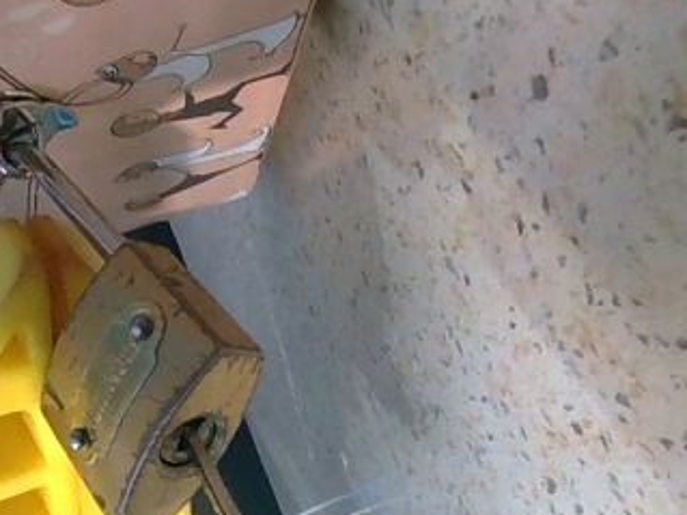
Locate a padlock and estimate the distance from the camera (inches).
(149, 382), 4.2 in

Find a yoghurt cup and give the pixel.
no yoghurt cup visible

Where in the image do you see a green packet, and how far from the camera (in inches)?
no green packet visible

